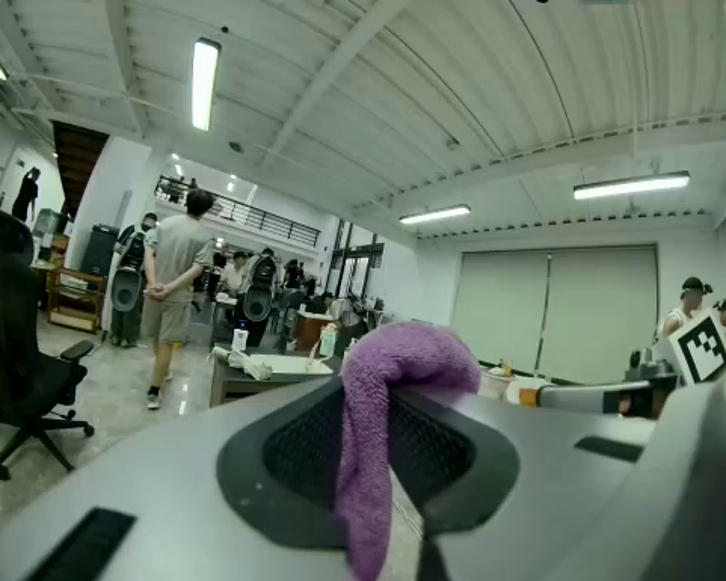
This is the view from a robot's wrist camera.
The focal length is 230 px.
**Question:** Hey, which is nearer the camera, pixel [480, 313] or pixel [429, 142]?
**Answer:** pixel [429, 142]

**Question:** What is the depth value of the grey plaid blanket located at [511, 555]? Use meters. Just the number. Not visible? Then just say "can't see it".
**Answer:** can't see it

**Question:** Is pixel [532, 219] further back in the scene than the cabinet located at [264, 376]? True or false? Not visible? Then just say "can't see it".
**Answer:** True

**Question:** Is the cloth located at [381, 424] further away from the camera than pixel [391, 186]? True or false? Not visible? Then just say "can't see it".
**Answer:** False

